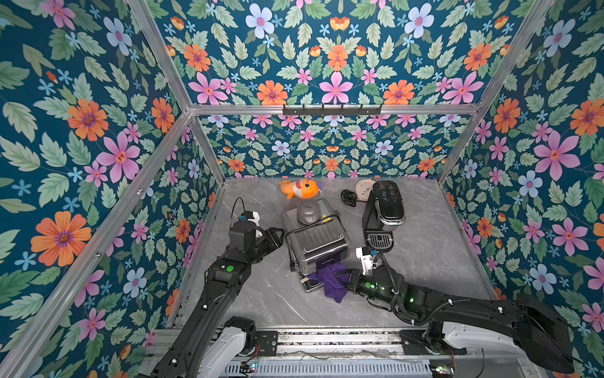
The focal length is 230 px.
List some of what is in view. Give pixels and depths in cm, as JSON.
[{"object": "black capsule coffee machine", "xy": [383, 209], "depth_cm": 82.0}, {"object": "espresso machine black cord", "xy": [339, 220], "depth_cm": 76.0}, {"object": "round beige coaster", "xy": [363, 187], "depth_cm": 115.4}, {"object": "orange plush fish toy", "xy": [305, 188], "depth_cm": 106.7}, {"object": "aluminium front rail", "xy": [313, 340], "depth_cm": 76.4}, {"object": "black hook rail", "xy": [303, 111], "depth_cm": 93.5}]
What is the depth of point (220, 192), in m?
1.221
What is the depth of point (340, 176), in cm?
125.7
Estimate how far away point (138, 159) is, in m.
0.720
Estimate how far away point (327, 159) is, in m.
1.176
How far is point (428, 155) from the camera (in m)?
1.155
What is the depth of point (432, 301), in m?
0.566
